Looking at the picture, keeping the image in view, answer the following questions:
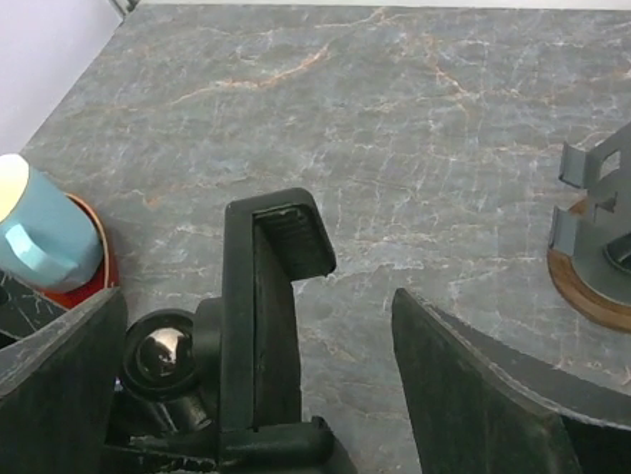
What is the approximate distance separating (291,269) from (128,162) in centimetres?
44.1

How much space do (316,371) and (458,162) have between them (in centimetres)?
17.9

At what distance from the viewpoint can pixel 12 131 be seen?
0.702m

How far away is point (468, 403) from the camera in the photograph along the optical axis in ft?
0.323

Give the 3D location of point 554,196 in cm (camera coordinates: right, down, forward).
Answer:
(15.2, -2.6, 37.1)

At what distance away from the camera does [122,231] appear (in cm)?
50.3

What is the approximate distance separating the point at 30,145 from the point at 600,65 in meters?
0.592

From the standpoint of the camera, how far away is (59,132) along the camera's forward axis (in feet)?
2.081

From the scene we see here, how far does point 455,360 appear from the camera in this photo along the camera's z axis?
10.4 centimetres

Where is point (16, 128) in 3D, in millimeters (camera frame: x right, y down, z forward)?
(-396, -144, 705)

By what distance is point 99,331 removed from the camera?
0.122 m

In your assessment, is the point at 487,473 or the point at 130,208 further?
the point at 130,208

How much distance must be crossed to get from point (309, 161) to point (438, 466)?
14.39 inches

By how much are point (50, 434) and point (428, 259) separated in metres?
0.310

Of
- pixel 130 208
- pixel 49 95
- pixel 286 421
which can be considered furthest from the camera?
pixel 49 95

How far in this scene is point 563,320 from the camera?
330mm

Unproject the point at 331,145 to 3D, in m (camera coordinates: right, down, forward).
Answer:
(0.012, -0.076, 0.465)

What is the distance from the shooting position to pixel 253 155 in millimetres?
492

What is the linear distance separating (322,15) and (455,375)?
52.3 cm

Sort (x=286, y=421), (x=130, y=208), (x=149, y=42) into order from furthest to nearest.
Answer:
(x=149, y=42), (x=130, y=208), (x=286, y=421)

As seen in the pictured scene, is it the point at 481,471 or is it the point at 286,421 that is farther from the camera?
the point at 286,421

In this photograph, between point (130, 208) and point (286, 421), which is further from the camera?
point (130, 208)

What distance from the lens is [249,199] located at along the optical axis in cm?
15.1
